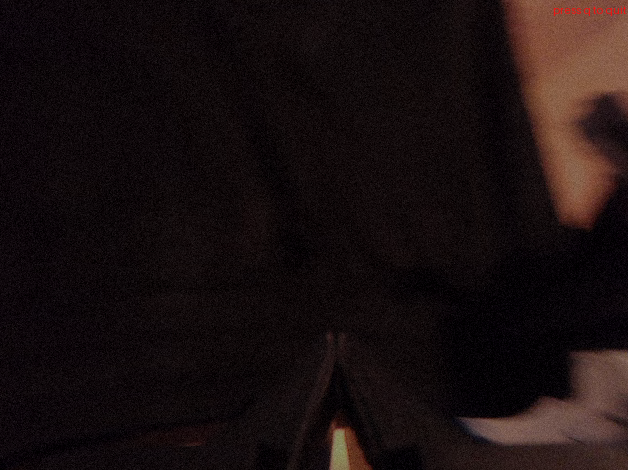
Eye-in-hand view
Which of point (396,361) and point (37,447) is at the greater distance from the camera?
point (396,361)

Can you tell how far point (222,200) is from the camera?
8.8 inches

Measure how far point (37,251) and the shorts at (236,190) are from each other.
3.2 inches

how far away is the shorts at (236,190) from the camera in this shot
8.9 inches

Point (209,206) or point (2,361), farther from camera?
point (209,206)

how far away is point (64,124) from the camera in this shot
8.3 inches

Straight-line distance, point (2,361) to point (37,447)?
1.3 inches

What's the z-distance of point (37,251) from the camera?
7.5 inches

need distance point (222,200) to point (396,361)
4.1 inches

